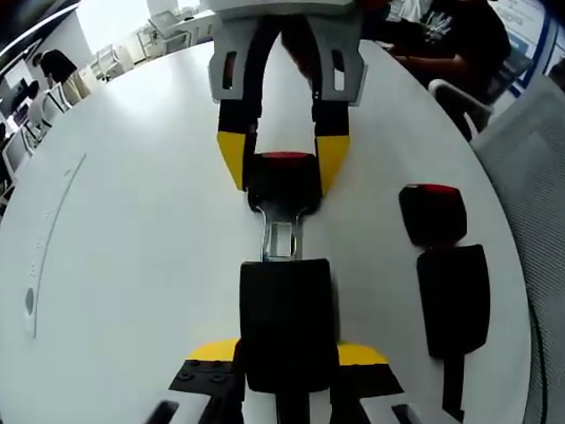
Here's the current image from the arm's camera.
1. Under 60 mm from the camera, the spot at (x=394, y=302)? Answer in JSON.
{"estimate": false}
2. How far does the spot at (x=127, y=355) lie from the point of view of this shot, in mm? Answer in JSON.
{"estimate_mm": 109}
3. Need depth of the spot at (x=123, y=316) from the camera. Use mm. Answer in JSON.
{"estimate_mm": 124}
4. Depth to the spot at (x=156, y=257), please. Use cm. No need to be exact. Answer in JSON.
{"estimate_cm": 15}
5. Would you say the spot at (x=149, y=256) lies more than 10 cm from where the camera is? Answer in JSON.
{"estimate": true}
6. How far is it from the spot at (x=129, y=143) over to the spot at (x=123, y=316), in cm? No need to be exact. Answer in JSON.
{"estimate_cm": 21}
